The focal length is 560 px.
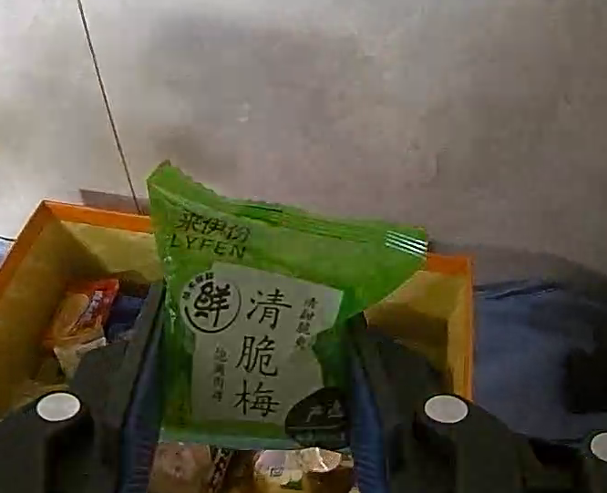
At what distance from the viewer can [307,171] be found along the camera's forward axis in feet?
1.41

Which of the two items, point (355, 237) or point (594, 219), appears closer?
point (355, 237)

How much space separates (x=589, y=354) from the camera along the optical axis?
41.0 centimetres

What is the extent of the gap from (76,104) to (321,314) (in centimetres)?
38.0

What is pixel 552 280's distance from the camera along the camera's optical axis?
1.574ft

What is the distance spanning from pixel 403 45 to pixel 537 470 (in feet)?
0.99

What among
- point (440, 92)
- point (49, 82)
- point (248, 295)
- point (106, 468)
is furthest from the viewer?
point (49, 82)

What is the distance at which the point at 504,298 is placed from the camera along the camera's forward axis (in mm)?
486

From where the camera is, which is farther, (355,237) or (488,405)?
(488,405)

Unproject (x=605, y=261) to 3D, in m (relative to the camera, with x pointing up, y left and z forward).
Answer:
(-0.022, -0.268, 0.450)

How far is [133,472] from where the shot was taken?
0.248ft

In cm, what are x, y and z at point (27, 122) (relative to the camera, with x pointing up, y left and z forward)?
(10.2, 23.9, 43.9)

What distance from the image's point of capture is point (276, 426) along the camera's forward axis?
10.6 centimetres

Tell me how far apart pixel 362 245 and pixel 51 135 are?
0.42m

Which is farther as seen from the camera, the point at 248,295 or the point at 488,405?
the point at 488,405

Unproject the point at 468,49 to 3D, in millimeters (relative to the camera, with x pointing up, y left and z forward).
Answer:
(119, -105, 325)

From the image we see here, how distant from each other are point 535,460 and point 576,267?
0.44 metres

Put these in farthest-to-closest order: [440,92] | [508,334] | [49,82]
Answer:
[508,334] → [49,82] → [440,92]

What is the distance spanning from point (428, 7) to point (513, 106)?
9.2cm

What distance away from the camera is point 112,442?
7.5cm

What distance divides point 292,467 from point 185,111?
261 mm

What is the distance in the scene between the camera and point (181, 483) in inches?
14.00

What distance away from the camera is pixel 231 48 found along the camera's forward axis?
353 mm
